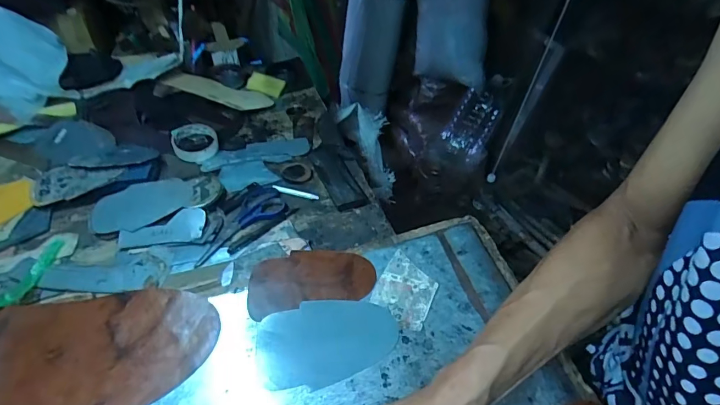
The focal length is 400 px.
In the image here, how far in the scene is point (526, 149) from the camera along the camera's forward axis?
5.739 ft

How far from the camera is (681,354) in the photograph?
0.276 m

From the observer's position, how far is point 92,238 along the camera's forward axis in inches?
25.17

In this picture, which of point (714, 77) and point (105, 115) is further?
point (105, 115)

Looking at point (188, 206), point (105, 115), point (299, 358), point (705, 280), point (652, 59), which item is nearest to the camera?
point (705, 280)

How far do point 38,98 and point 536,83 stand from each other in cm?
158.9

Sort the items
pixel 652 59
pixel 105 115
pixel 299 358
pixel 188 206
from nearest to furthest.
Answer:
1. pixel 299 358
2. pixel 188 206
3. pixel 105 115
4. pixel 652 59

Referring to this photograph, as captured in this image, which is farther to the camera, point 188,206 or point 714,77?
point 188,206

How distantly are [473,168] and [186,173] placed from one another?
4.425ft

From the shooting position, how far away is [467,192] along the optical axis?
1.796 m

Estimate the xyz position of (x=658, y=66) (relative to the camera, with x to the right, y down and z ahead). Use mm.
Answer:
(937, -428, 1268)

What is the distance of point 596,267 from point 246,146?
2.219ft

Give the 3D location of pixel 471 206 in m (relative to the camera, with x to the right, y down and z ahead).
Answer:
(0.485, 0.016, 1.751)

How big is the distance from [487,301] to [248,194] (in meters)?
0.419

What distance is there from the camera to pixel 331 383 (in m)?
0.443

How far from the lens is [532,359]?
0.342m

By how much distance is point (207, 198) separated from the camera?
0.665 meters

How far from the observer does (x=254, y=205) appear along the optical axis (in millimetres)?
669

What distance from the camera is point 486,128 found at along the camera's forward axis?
1796mm

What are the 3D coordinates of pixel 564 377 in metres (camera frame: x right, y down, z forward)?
(0.219, 0.187, 0.431)

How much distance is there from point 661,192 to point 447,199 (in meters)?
1.467

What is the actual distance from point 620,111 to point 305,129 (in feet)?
3.770

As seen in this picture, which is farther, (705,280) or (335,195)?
(335,195)
